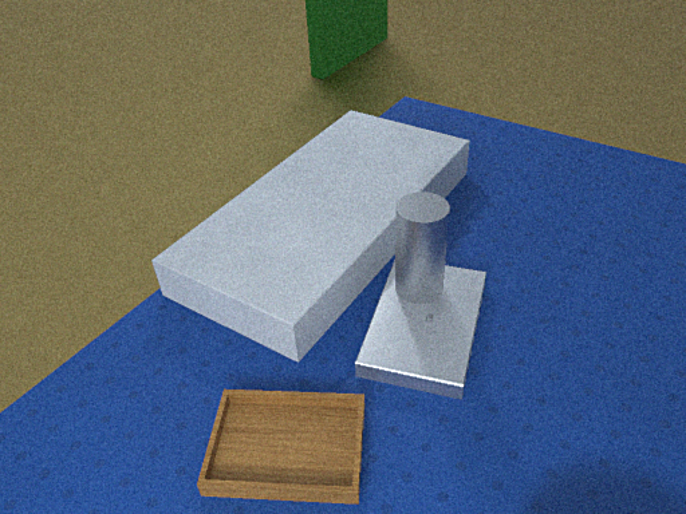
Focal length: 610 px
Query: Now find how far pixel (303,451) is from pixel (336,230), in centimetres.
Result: Approx. 15.4 cm
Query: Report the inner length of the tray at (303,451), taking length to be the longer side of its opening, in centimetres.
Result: Approx. 7.4 cm
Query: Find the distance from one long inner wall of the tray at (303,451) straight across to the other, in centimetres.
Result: Approx. 5.2 cm
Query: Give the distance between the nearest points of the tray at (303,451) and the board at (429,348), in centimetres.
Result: Approx. 1.9 cm
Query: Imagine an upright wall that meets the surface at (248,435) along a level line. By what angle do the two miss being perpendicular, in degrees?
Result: Approx. 0°
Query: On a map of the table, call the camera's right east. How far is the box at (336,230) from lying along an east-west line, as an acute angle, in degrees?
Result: Approx. 57°
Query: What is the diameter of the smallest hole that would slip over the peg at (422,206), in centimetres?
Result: Approx. 3.1 cm
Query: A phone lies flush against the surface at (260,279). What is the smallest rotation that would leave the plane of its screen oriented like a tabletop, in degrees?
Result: Approx. 0°
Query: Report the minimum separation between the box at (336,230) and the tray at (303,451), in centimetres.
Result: Approx. 3.0 cm
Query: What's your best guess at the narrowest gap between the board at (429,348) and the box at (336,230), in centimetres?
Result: Approx. 0.9 cm
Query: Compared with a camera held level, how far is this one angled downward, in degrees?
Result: Approx. 40°
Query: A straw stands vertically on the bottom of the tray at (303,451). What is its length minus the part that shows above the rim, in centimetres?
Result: Approx. 0.8 cm
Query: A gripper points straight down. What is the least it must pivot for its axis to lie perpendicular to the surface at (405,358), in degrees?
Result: Approx. 0°
